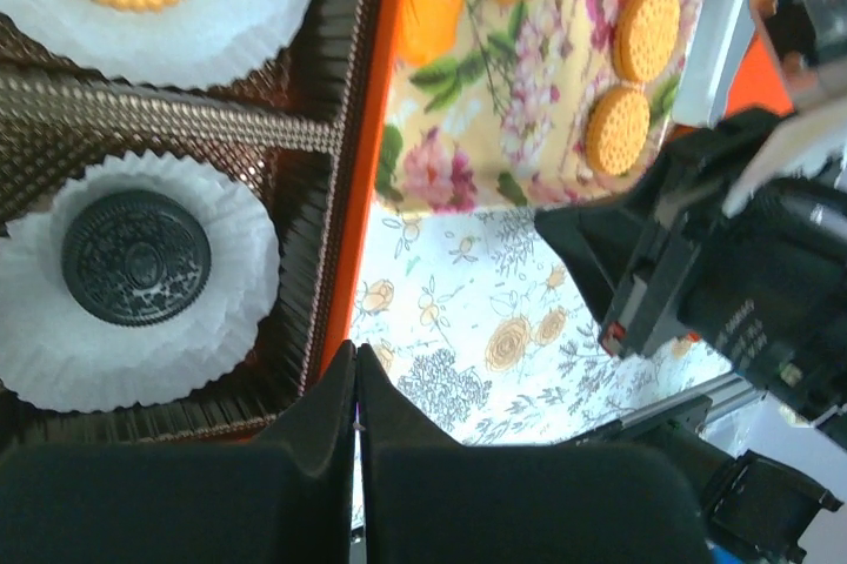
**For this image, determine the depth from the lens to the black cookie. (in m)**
0.161 metres

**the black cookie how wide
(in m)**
0.045 metres

